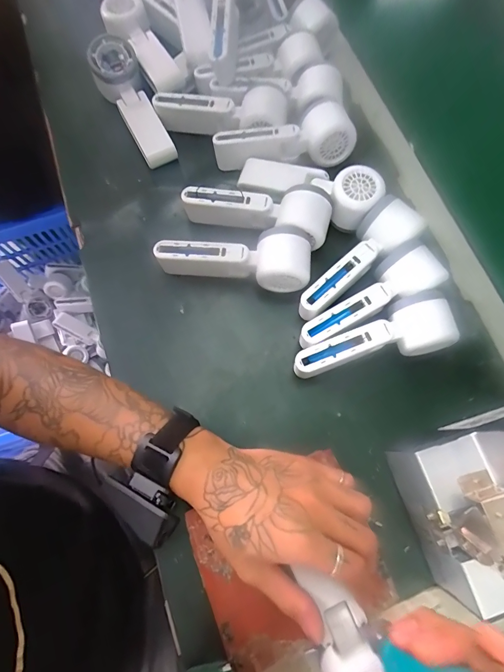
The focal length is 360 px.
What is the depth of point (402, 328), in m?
0.344
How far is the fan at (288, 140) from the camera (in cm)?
43.6
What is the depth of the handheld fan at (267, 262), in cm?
39.9
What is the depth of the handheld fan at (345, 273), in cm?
39.8
